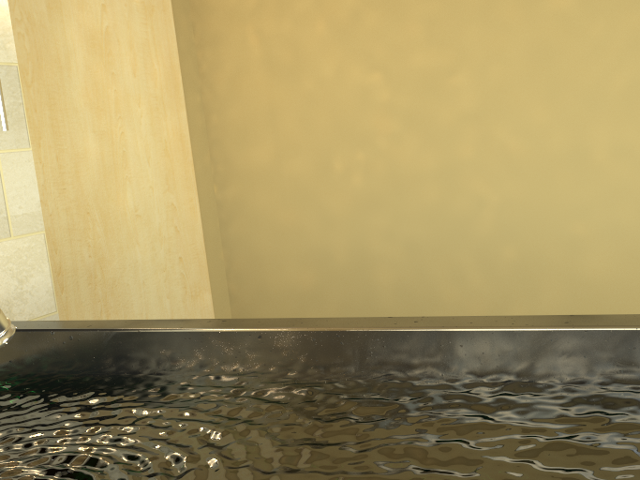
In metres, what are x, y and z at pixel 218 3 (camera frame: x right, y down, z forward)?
(-0.55, -1.28, 4.55)

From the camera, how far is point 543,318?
1642 millimetres

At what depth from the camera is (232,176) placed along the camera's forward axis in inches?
184

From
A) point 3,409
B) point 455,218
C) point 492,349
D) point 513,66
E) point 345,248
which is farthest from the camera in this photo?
point 345,248

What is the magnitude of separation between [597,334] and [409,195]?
2.72m

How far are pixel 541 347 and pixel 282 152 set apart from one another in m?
3.07

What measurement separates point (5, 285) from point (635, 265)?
8.79ft

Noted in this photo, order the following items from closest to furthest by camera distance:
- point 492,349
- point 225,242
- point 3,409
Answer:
1. point 492,349
2. point 3,409
3. point 225,242

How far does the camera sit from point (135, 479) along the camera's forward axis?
1.37 meters

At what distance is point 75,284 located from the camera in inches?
148

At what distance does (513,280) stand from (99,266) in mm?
1968

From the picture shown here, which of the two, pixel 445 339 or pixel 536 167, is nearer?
pixel 445 339

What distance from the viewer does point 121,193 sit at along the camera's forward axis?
4.05 m

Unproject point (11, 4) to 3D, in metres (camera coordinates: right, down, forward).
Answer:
(-1.27, -0.97, 3.52)

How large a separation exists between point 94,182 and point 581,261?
2304 millimetres

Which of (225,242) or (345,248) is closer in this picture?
(345,248)

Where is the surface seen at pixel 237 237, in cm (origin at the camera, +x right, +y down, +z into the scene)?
(-46, -1, 474)

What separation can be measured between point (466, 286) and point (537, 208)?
21.3 inches

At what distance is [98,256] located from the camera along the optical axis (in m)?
3.90

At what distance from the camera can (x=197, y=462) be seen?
143 cm

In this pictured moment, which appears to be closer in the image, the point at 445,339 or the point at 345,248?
the point at 445,339

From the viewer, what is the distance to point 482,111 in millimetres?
3978

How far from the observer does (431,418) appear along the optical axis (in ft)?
4.86
